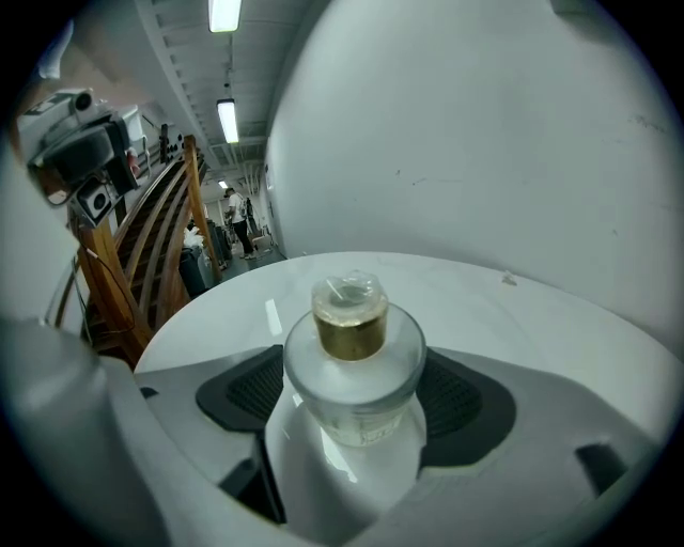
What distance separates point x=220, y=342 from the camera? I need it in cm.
I'd estimate 17.0 centimeters.
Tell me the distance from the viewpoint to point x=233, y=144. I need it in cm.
The depth is 229.7 centimeters.
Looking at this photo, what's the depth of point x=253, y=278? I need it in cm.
The depth is 34.7 centimeters.
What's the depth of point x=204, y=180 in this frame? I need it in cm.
Its depth is about 332.8 centimeters.
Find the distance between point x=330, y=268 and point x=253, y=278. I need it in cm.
My estimate is 18.3 centimeters.
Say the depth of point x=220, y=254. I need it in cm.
Maybe 286.9 centimeters.
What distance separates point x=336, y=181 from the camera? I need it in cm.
About 75.7 centimeters.
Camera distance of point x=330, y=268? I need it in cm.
The camera is 36.3 centimeters from point x=330, y=268.
